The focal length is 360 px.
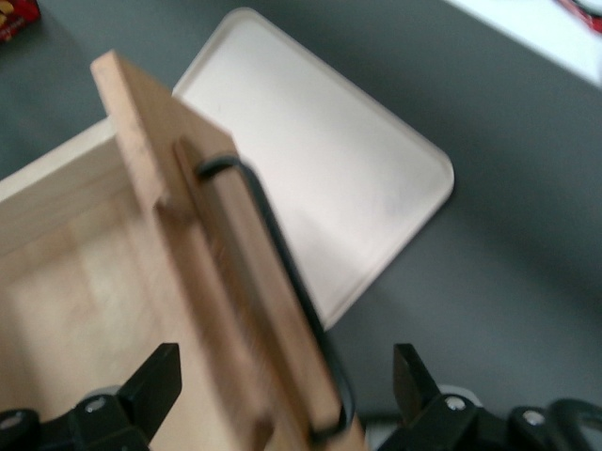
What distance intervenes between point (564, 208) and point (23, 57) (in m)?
0.82

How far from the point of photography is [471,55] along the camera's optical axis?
0.43 m

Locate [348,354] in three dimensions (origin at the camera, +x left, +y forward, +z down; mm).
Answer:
(-55, 460, 164)

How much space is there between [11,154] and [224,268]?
1.970 feet

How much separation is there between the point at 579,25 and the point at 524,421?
0.48 metres

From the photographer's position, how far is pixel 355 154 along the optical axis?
1.507 feet

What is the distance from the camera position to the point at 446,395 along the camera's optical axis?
0.10 meters

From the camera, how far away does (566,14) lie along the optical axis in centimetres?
40.4

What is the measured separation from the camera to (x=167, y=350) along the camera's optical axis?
0.13 metres

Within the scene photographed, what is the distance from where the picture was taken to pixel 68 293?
0.30 metres

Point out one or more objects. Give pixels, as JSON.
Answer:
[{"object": "thin black wire handle", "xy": [293, 270]}]

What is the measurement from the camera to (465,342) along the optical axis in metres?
0.43

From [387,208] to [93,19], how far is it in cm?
53.8

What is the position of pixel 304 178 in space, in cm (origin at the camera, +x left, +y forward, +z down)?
(0.1, 47.5, -6.2)

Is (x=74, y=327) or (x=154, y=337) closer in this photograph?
(x=154, y=337)

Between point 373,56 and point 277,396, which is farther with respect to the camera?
point 373,56

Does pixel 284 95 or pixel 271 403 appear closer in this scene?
pixel 271 403

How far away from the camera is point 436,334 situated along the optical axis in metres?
0.43
